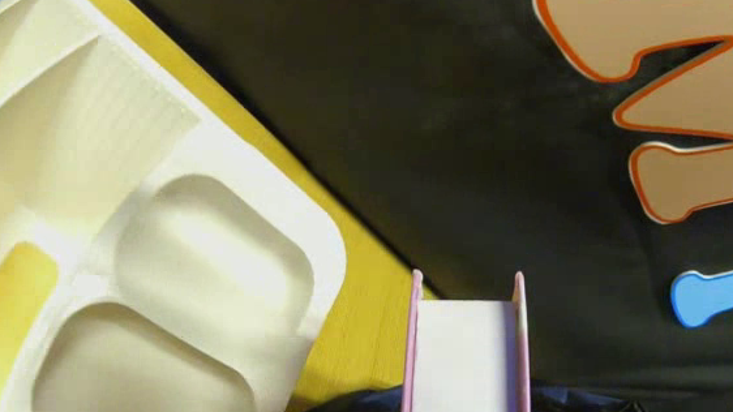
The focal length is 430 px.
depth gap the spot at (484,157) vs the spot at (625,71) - 108 mm
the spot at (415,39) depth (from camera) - 306 mm
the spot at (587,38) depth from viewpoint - 254 mm
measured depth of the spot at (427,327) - 114 mm
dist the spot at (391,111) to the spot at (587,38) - 176 mm
